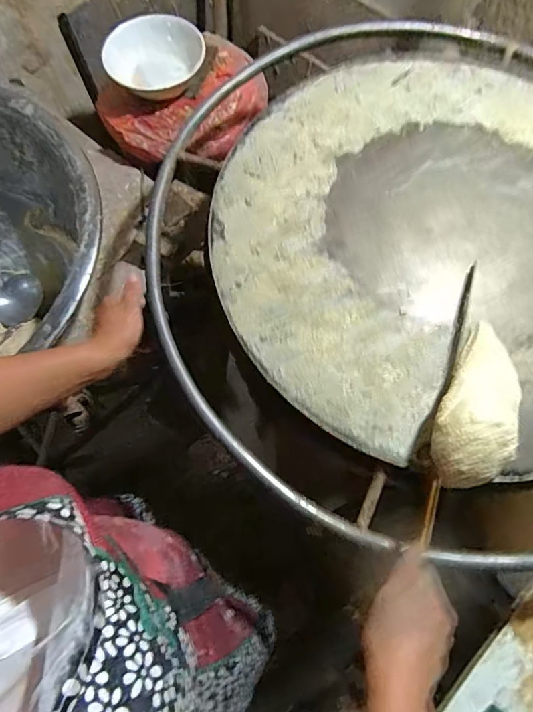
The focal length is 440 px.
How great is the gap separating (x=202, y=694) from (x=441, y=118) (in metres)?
0.778

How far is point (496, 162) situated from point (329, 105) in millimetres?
254

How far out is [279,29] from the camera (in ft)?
3.620

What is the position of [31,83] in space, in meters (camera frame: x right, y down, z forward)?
(-0.509, -0.593, 0.969)

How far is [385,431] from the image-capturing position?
503 mm

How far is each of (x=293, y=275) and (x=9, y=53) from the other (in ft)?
2.588

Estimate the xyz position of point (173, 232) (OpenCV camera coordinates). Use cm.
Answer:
(-16.4, -22.1, 79.2)

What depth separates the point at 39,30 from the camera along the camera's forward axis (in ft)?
3.050

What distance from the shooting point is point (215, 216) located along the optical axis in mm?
589

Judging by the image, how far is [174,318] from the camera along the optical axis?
1.397 meters

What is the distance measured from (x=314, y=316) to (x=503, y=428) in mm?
238

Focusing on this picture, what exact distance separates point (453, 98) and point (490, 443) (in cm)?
53.4

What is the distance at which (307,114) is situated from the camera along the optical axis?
2.132 ft

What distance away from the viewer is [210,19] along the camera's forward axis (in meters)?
1.174

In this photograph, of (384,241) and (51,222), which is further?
(51,222)

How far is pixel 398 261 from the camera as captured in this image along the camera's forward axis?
568 millimetres

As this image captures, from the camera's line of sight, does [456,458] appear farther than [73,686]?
Yes

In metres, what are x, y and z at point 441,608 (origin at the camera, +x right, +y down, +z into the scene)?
(0.154, 0.222, 0.390)

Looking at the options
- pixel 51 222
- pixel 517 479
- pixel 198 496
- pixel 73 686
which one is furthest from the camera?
pixel 198 496

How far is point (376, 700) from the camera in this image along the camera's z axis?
350 millimetres

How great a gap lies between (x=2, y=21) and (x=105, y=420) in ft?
3.191

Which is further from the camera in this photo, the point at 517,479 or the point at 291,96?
the point at 291,96

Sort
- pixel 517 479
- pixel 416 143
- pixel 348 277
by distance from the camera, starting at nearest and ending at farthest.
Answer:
pixel 517 479
pixel 348 277
pixel 416 143
